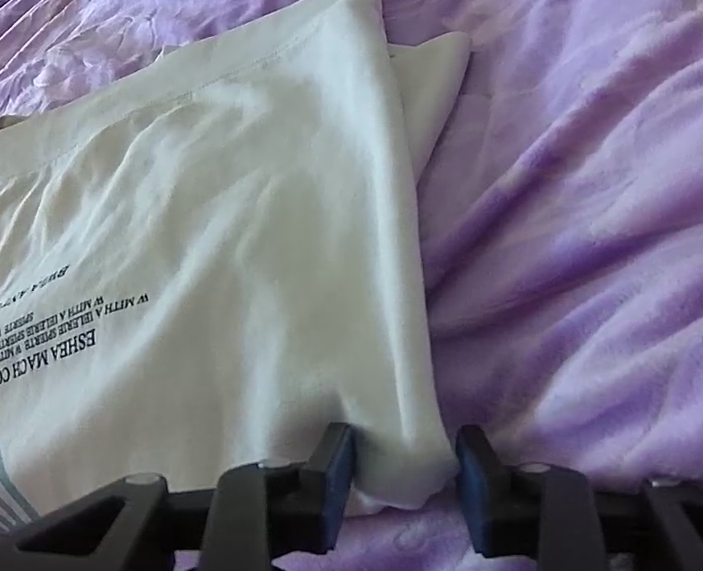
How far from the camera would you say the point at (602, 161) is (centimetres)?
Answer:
It's 17 centimetres away.
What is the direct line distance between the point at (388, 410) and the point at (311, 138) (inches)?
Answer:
Estimated: 5 inches.
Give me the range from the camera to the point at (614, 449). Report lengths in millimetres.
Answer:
Depth: 106 millimetres.
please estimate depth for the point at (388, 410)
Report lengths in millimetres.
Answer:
About 133 millimetres.
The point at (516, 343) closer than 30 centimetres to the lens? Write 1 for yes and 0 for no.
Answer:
1
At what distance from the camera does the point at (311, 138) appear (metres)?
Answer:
0.22 metres from the camera.
